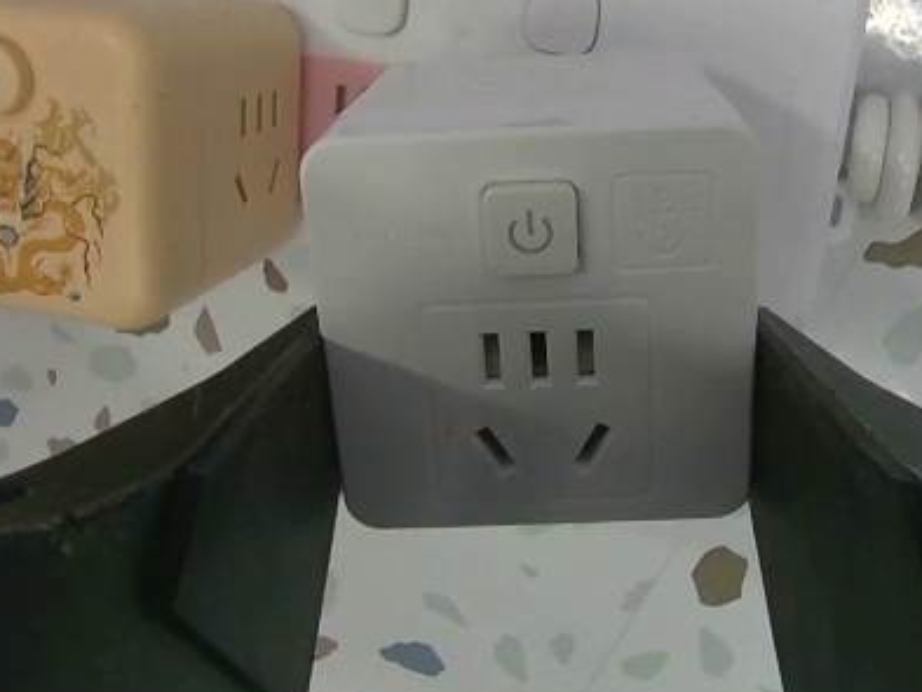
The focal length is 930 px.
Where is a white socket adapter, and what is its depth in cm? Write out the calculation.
Location: (531, 224)
Edges: (318, 297), (754, 282)
Apparent span = sqrt((754 - 318)**2 + (297 - 282)**2) = 436 px
Real span ~ 5.7 cm
Depth = focal length * real span / apparent span = 930 * 5.7 / 436 = 12.2 cm
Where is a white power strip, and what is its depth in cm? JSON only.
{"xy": [765, 19], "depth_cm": 18.5}
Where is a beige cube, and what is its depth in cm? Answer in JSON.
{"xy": [90, 144], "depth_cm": 15.3}
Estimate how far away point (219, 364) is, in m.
0.263
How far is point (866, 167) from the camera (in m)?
0.193
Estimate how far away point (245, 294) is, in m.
0.256
